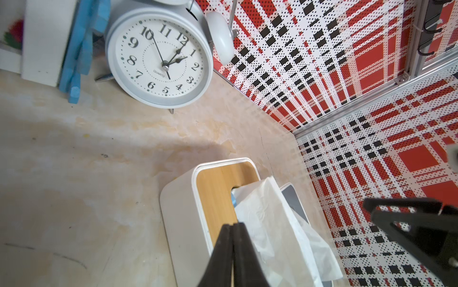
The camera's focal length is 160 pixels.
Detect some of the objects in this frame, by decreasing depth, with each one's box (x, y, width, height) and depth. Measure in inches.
white perforated metal panel: [298, 67, 160, 220]; 23.3 in
white perforated metal panel: [214, 0, 202, 131]; 19.7 in
white alarm clock: [105, 0, 129, 109]; 6.4 in
white tissue box: [160, 158, 100, 129]; 5.6 in
blue wooden frame: [59, 0, 51, 104]; 4.1 in

